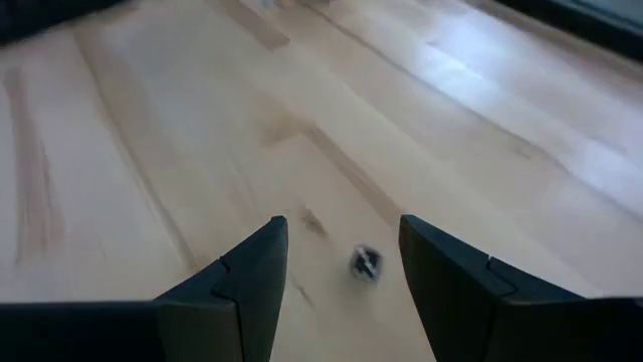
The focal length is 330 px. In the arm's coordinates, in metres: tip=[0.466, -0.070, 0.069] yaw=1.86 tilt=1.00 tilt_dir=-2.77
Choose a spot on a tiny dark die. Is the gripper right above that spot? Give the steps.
Tiny dark die: pixel (366, 262)
Where the gripper would land: (358, 301)
Error right in the picture ≈ 0.005 m
Error up in the picture ≈ 0.018 m
Picture right, in the arm's axes = (cos(yaw), sin(yaw)) = (cos(1.86), sin(1.86)) = (-0.285, 0.958)
Picture up, in the arm's axes = (-sin(yaw), cos(yaw)) = (-0.958, -0.285)
Move = error right × picture right + error up × picture up = 0.005 × (-0.285, 0.958) + 0.018 × (-0.958, -0.285) = (-0.019, 0.000) m
Target = tip + move = (0.466, -0.070) + (-0.019, 0.000) = (0.447, -0.070) m
Distance to move = √((-0.019)² + 0.000²) = 0.019 m
Lined up (within 0.02 m)? 0.019 < 0.02, so yes
